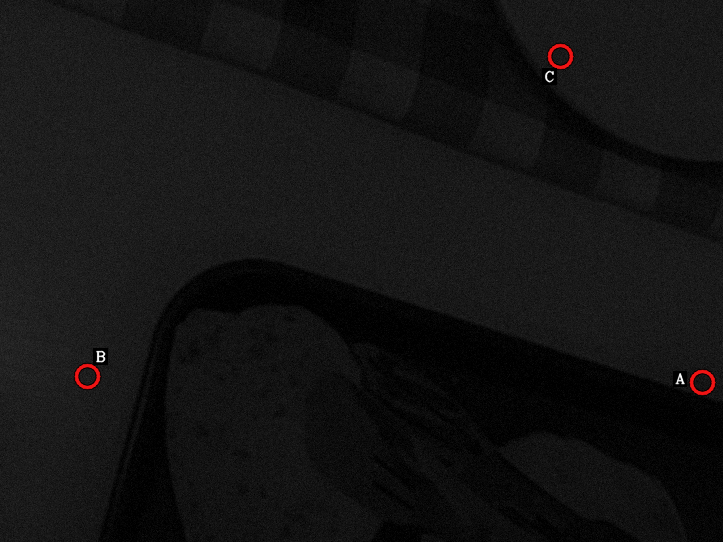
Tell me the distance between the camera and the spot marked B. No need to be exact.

39 centimetres

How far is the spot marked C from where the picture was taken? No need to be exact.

45 centimetres

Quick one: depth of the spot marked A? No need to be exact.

47 centimetres

